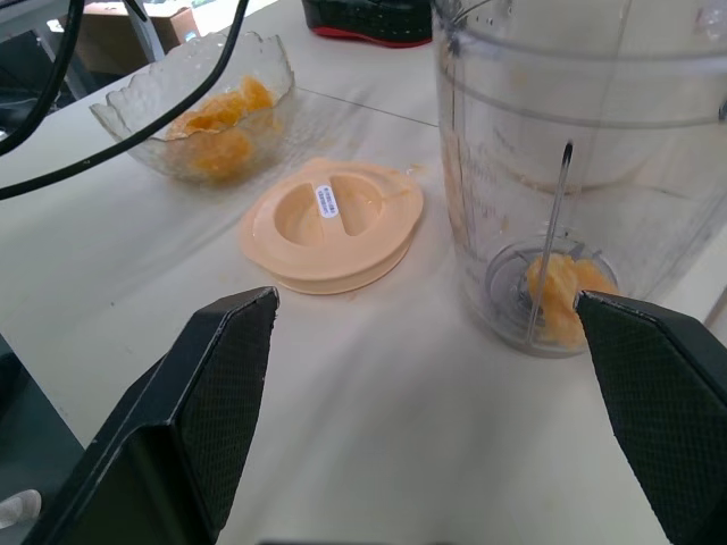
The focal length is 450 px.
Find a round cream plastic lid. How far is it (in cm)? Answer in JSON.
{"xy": [332, 227], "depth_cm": 30.8}
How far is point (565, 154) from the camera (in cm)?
14.0
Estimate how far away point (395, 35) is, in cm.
54.3
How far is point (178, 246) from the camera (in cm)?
35.3
